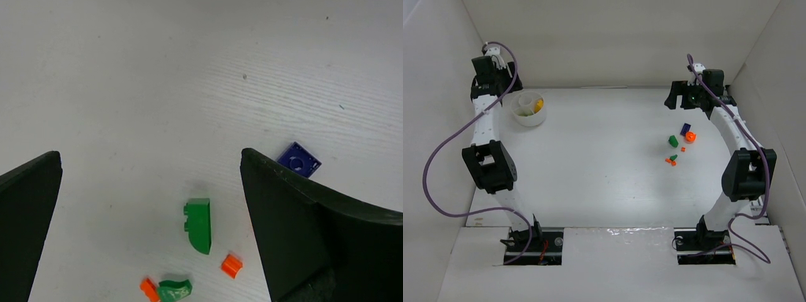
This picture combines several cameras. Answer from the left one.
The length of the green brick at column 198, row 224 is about 2.0 inches.
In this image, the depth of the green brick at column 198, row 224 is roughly 11.7 inches.
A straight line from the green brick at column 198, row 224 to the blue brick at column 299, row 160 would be 4.5 inches long.
